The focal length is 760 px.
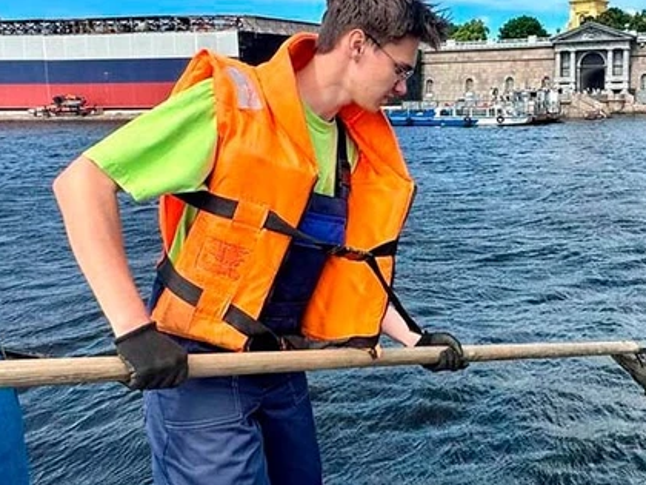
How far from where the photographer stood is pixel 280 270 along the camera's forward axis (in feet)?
7.77

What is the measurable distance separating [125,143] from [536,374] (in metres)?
6.27

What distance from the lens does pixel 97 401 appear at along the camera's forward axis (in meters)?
7.81

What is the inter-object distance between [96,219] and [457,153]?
36.8 m

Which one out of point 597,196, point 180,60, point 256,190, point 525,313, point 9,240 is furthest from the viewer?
point 180,60

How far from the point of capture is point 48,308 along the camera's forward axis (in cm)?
1093

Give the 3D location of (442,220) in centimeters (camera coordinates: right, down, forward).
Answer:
(283, -51, 1781)

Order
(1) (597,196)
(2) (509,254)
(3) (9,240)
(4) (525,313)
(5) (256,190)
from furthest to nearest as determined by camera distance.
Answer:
(1) (597,196), (3) (9,240), (2) (509,254), (4) (525,313), (5) (256,190)

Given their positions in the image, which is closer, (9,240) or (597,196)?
(9,240)

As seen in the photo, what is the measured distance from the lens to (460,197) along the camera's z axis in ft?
71.1

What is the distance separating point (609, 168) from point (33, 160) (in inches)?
899

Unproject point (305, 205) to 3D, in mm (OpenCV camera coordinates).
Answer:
(-41, -108, 2314)

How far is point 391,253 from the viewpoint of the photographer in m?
2.65

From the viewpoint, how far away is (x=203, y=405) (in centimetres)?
216

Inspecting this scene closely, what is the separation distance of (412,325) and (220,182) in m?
1.10

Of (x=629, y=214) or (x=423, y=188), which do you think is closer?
(x=629, y=214)

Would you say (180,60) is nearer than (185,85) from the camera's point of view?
No

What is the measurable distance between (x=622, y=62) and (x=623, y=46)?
1.76m

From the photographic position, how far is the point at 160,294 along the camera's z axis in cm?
233

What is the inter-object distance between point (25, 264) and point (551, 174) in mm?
18562

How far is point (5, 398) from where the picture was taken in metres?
2.65

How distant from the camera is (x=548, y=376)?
736 cm

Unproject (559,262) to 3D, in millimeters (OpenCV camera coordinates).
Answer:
(4029, 330, 12539)
